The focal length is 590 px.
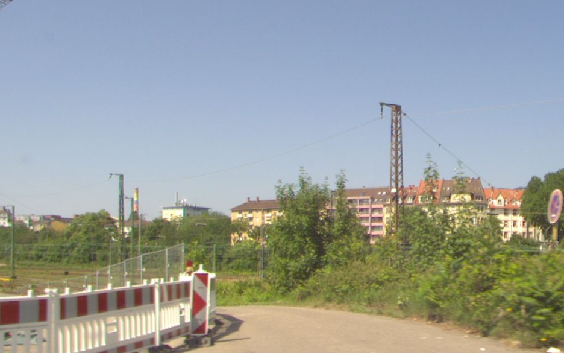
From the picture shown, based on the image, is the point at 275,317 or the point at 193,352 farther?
the point at 275,317

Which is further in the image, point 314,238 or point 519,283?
point 314,238

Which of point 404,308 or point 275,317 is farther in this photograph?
point 275,317

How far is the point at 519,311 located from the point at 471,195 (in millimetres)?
8219

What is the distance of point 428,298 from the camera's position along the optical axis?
11.8m

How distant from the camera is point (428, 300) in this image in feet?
39.3

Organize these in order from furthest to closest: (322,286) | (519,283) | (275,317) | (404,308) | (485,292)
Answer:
1. (322,286)
2. (275,317)
3. (404,308)
4. (485,292)
5. (519,283)

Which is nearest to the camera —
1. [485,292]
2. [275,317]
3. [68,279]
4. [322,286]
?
[485,292]

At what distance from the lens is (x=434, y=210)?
691 inches

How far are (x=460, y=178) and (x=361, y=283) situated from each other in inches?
169

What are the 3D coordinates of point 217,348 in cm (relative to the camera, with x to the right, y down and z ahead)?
(-103, 267, 971)

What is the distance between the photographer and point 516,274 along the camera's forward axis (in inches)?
399

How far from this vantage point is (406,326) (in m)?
11.7

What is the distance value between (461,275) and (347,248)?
9839 millimetres

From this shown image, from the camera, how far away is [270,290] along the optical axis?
2539 cm

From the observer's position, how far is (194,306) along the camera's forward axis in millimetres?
10264

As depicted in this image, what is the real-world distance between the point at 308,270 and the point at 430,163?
319 inches

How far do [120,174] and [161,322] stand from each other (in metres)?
67.9

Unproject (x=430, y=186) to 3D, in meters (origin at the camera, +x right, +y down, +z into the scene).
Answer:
(4.48, 0.24, 17.54)

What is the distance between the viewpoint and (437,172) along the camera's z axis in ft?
57.6

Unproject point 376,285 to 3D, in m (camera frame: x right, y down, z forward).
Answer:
(2.81, 3.09, 17.39)

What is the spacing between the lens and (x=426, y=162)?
1767cm

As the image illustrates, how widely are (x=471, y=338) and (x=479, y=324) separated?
2.73 ft
